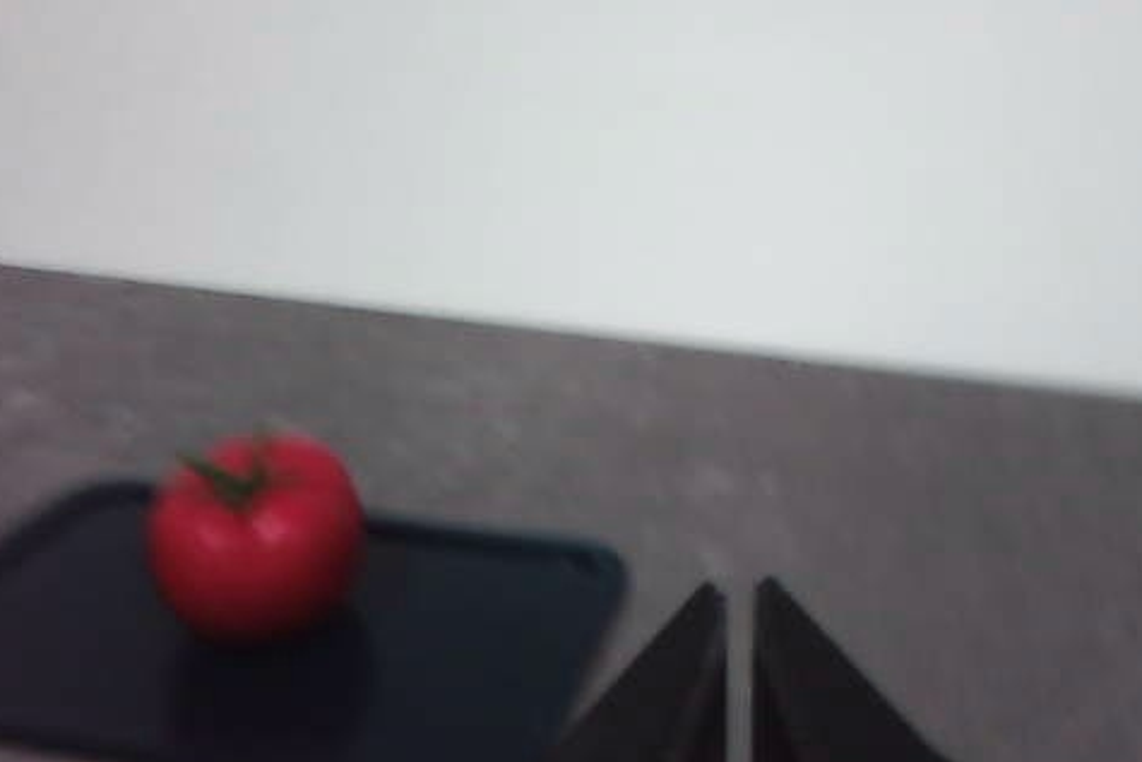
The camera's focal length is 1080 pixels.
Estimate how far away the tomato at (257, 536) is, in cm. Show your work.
True size ~ 7.6 cm
Edges: (257, 438), (257, 638)
Size in pixels = 638 - 438 = 200 px
Distance from the camera = focal length * true size / size in pixels = 1080 * 7.6 / 200 = 41.0 cm
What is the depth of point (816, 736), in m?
0.09
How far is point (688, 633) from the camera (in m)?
0.11
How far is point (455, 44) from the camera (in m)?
0.70
